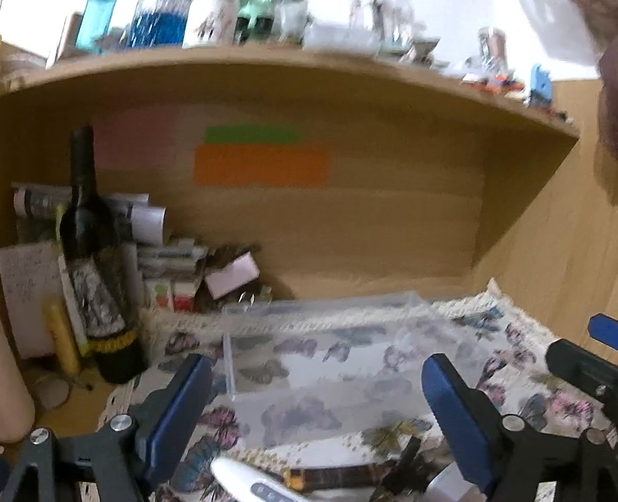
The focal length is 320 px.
The spot at pixel x=285, y=250 vs the spot at pixel x=517, y=425: is the first one farther from the camera? Reply YES or NO.

YES

Camera distance of the spot at pixel x=369, y=217? Use a full sentence.

By my estimate, the spot at pixel x=369, y=217 is 524 millimeters from the camera.

How far does the spot at pixel x=315, y=207 lie from the point of view of this shot? Use a full sentence.

In camera coordinates, the spot at pixel x=315, y=207 has a depth of 501 millimeters.

Has the spot at pixel x=390, y=15 got more than 200 millimeters of space between it and the camera? Reply YES or NO.

YES

Determine whether the spot at pixel x=170, y=334 is positioned at a distance of less than 700 millimeters from the camera. Reply YES or NO.

YES

